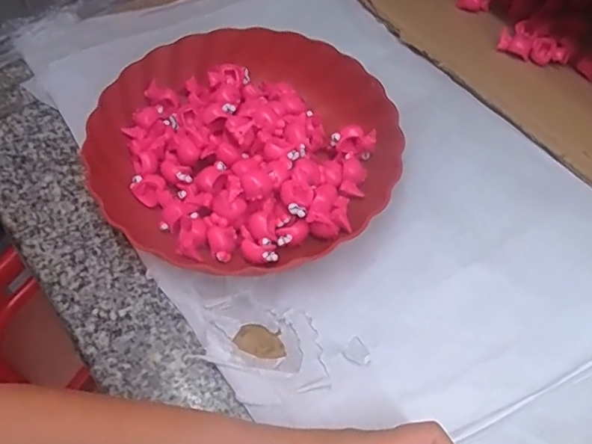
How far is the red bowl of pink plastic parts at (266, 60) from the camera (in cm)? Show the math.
Edge pixels: (81, 151), (403, 151)
Actual span ≈ 27.1 cm
Span in pixels = 403 - 81 = 322 px
Focal length ≈ 540 px
Depth = focal length * actual span / span in pixels = 540 * 27.1 / 322 = 45.4 cm
